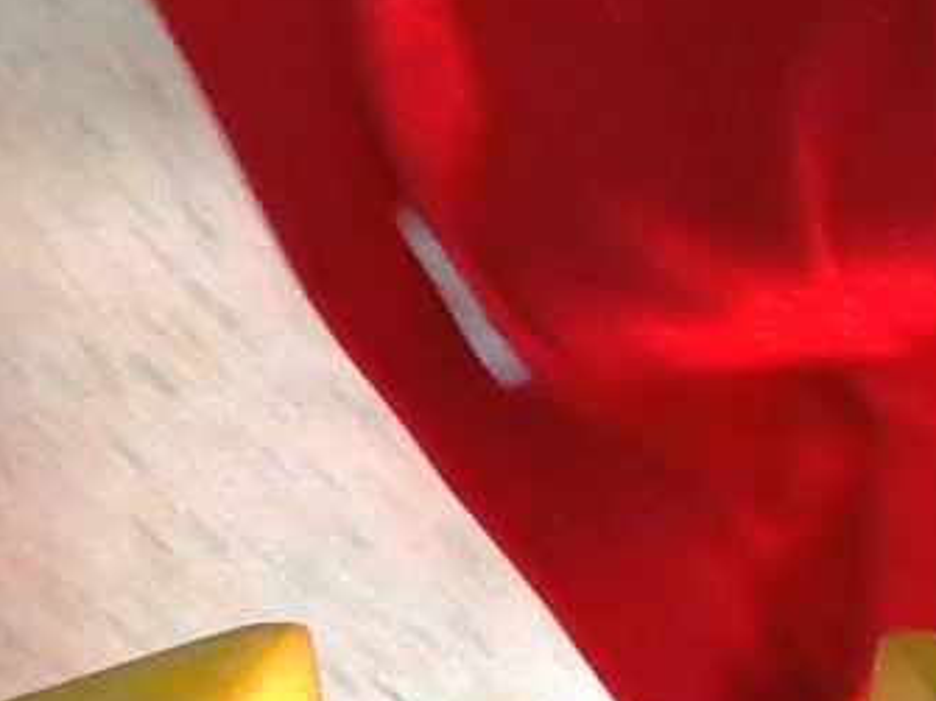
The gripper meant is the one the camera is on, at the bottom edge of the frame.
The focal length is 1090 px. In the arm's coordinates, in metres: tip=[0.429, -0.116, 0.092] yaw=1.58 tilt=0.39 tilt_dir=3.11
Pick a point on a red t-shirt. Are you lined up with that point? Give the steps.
Red t-shirt: at (853, 127)
Spot straight below the gripper: (587, 518)
Offset right in the picture ≈ 0.032 m
Offset up in the picture ≈ 0.051 m
Picture right, in the arm's axes = (cos(yaw), sin(yaw)) = (cos(1.58), sin(1.58)) = (-0.009, 1.000)
Picture up, in the arm's axes = (-sin(yaw), cos(yaw)) = (-1.000, -0.009)
Move = offset right × picture right + offset up × picture up = 0.032 × (-0.009, 1.000) + 0.051 × (-1.000, -0.009) = (-0.051, 0.032) m
New position = tip + move = (0.429, -0.116) + (-0.051, 0.032) = (0.378, -0.084) m
Distance to move = √((-0.051)² + 0.032²) = 0.060 m
Lined up (within 0.02 m)? 0.060 ≥ 0.02, so no
